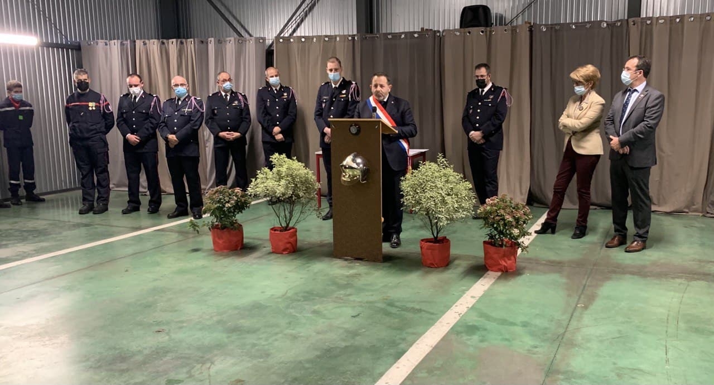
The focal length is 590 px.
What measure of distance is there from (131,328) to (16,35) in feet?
20.5

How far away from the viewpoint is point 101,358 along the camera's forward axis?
3041 millimetres

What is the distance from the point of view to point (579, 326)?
3346 millimetres

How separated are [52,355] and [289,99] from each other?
15.6 feet

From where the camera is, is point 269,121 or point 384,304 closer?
point 384,304

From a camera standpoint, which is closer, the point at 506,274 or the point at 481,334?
the point at 481,334

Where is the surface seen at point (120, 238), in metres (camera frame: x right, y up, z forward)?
(-2.32, -0.45, 5.77)

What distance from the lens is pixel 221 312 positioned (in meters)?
3.68

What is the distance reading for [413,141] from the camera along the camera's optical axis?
737 centimetres

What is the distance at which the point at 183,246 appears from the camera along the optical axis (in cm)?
539

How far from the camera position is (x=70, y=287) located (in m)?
4.25

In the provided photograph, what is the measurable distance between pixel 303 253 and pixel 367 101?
1.43 meters

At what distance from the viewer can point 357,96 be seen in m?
6.66

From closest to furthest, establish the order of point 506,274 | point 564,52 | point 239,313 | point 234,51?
point 239,313, point 506,274, point 564,52, point 234,51

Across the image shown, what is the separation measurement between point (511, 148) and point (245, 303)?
4260 millimetres

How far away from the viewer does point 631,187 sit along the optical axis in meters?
4.86

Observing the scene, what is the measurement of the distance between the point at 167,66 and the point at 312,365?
261 inches

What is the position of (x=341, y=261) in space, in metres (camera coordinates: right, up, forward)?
(-0.13, -0.56, 4.78)

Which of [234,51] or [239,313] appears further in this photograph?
[234,51]

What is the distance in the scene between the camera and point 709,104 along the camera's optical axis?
6.16 metres

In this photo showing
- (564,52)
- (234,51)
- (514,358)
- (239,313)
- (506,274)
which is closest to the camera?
(514,358)

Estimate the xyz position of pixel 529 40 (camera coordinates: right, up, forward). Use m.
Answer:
(1.98, 1.75, 6.75)

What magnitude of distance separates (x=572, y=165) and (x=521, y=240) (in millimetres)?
1185
